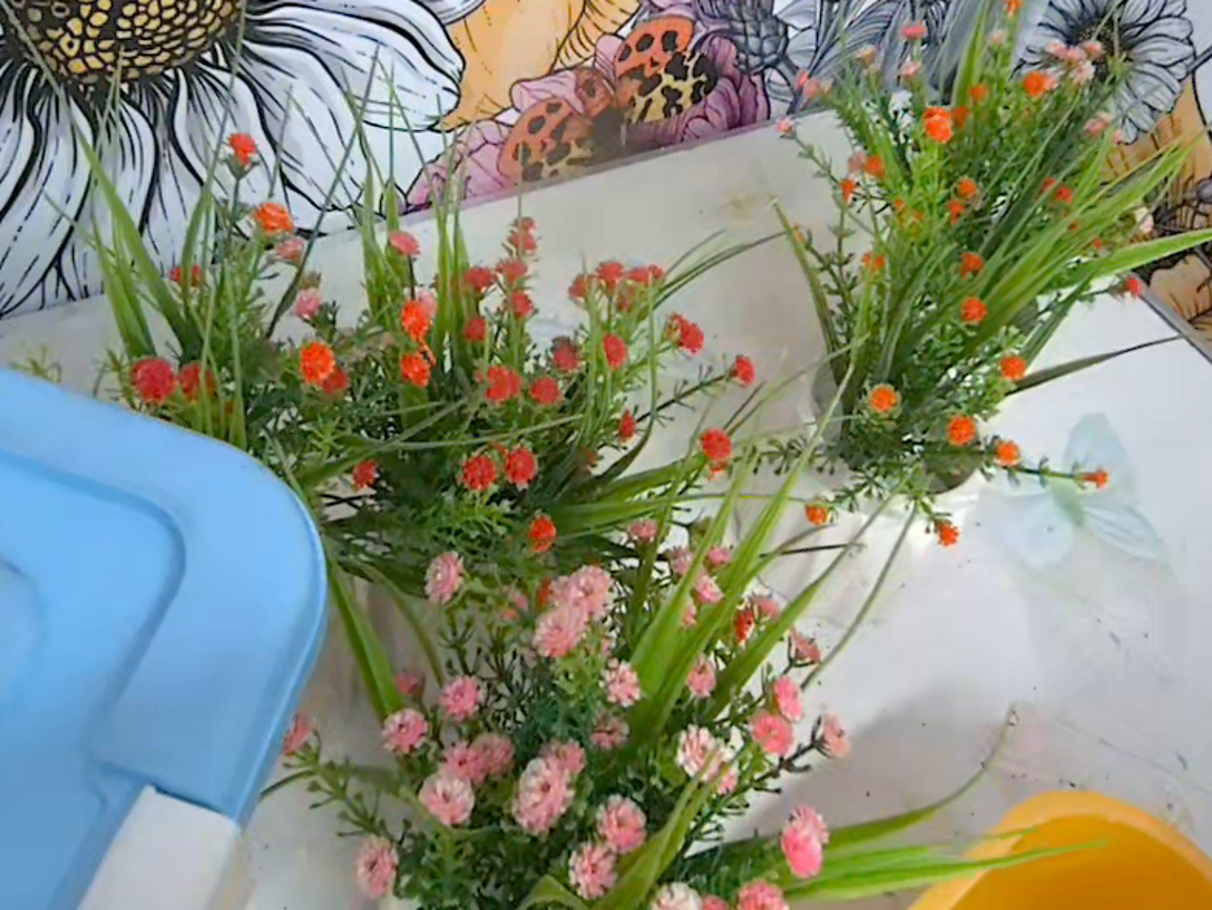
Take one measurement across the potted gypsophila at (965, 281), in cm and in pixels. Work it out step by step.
Actual size ≈ 21.3 cm
Edge pixels: (860, 504), (1077, 48)
Size in the image = √((1077 - 860)² + (504 - 48)²) = 505 px
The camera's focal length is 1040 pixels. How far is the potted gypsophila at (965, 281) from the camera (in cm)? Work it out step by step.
Distance = focal length · actual size / size in the image = 1040 · 21.3 / 505 = 43.9 cm
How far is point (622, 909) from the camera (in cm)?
21.6
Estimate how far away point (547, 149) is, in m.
0.613
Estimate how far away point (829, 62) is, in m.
0.712
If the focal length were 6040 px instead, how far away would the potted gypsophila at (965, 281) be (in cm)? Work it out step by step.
Distance = focal length · actual size / size in the image = 6040 · 21.3 / 505 = 254.8 cm
